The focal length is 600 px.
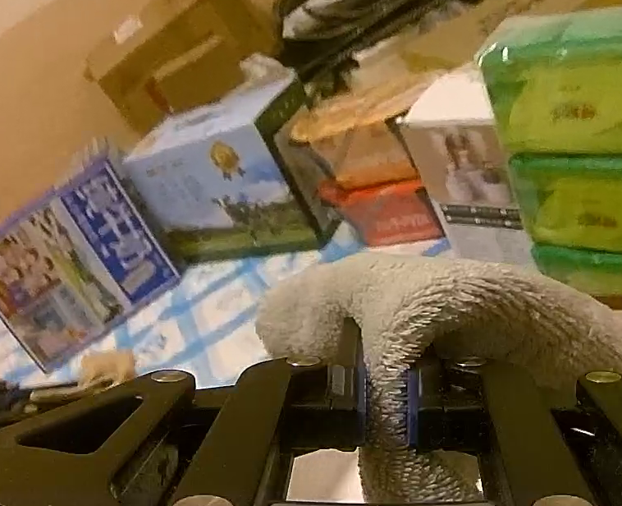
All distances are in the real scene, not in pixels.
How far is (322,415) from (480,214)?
509mm

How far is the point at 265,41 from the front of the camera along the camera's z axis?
57.28 inches

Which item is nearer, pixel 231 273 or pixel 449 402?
pixel 449 402

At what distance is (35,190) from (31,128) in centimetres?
17.5

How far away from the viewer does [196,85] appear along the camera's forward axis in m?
1.29

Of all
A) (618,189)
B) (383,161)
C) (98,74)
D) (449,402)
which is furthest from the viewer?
(98,74)

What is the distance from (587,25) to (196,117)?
0.64 m

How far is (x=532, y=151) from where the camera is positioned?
1.443ft

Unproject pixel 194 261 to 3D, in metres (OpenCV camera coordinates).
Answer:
(-0.188, 0.016, 0.980)

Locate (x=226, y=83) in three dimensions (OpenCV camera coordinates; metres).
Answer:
(-0.187, -0.363, 1.295)

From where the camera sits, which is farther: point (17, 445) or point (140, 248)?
point (140, 248)

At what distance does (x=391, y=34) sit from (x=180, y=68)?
0.46 metres

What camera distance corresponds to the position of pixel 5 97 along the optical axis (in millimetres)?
1494

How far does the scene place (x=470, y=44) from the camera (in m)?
1.00

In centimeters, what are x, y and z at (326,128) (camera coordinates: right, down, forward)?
(1.7, -14.3, 70.2)

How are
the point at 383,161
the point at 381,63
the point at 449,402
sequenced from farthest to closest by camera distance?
the point at 381,63
the point at 383,161
the point at 449,402

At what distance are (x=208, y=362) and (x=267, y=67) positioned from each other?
78.6 centimetres

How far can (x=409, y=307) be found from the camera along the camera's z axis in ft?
0.35

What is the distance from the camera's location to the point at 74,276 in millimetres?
898

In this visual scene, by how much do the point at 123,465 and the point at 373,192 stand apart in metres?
0.66

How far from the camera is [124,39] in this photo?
140.0 cm

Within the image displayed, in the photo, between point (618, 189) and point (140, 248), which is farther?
point (140, 248)

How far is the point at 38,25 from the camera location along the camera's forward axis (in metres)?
1.46
